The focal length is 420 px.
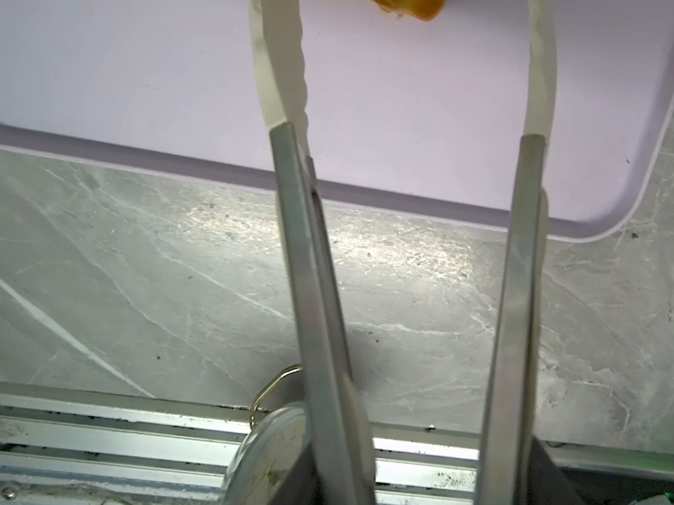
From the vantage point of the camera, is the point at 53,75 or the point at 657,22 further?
the point at 53,75

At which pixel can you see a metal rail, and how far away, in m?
(86, 438), 0.341 m

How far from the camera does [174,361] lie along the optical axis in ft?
1.020

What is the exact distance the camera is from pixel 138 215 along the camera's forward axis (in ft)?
0.890

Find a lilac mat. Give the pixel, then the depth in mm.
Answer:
[105, 17], 226 mm

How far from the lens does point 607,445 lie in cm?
30.0

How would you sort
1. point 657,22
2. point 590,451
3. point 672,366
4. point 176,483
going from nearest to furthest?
1. point 657,22
2. point 672,366
3. point 590,451
4. point 176,483

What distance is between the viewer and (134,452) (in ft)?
1.126

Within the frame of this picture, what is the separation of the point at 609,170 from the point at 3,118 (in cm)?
33.2

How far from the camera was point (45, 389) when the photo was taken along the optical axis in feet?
1.110

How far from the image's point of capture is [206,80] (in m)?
0.232

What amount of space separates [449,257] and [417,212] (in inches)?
1.49

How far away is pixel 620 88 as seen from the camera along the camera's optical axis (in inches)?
7.90

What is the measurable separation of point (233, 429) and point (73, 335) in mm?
116

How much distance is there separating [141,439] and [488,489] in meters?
0.318

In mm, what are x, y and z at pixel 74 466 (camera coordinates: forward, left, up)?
(352, 177, -138)

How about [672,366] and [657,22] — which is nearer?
[657,22]

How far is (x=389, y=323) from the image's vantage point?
0.920 ft

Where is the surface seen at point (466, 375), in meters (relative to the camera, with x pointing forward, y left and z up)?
(0.289, -0.093, -0.080)
